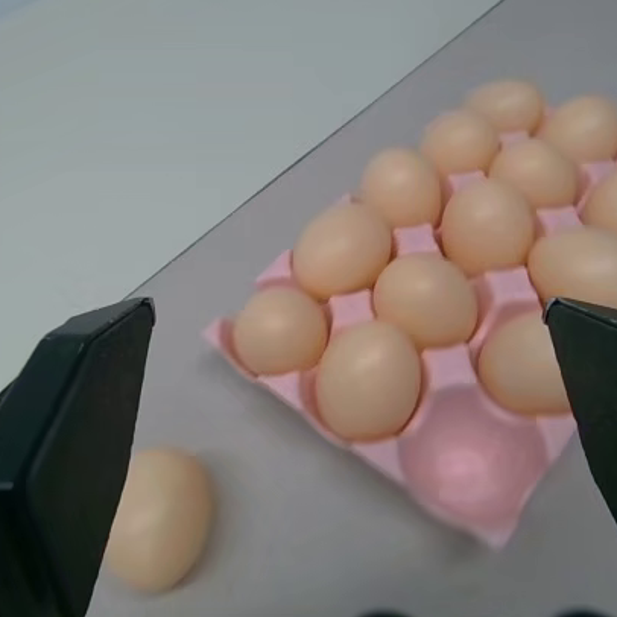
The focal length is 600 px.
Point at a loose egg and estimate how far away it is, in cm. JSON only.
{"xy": [160, 518], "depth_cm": 19.2}
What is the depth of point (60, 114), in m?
0.427
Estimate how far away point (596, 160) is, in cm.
29.0
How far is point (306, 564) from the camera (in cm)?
20.5
